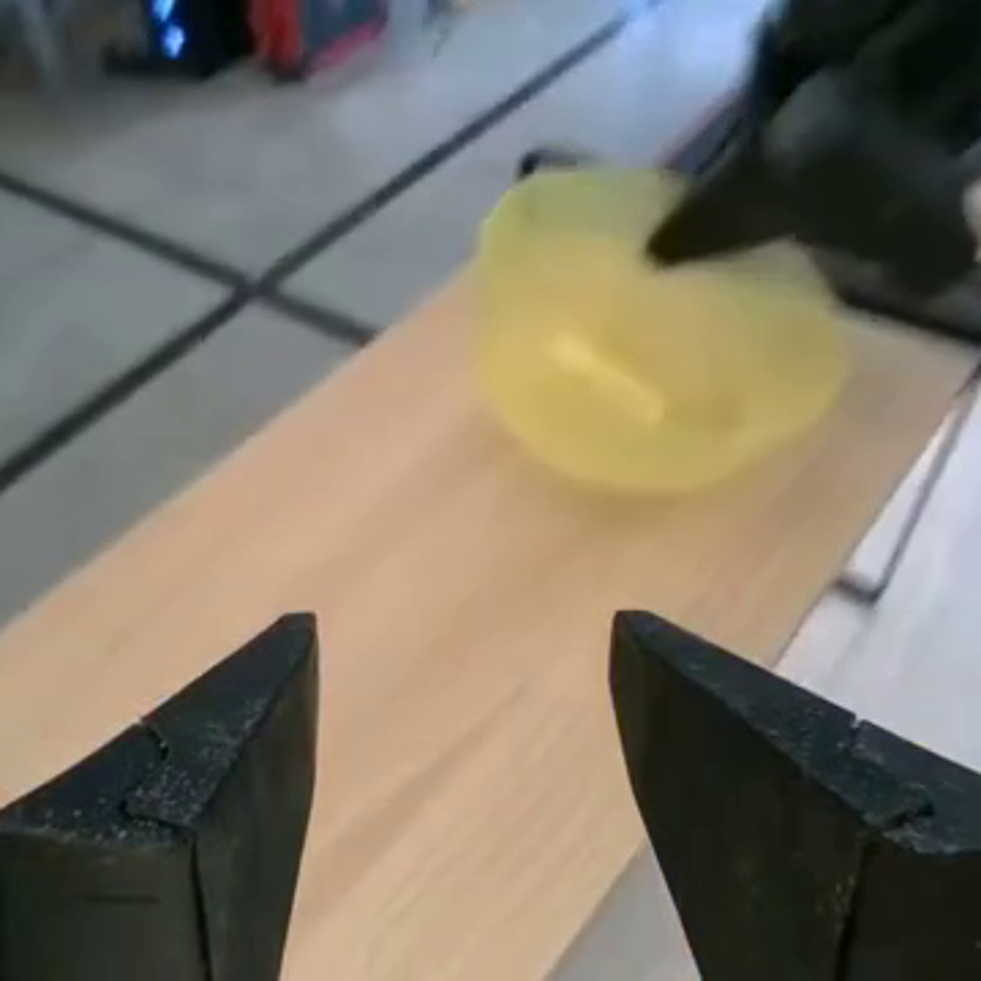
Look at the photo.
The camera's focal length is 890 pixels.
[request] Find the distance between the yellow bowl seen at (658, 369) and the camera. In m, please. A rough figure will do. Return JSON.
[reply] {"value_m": 0.31}
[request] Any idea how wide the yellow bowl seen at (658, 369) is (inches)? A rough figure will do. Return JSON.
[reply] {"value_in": 5}
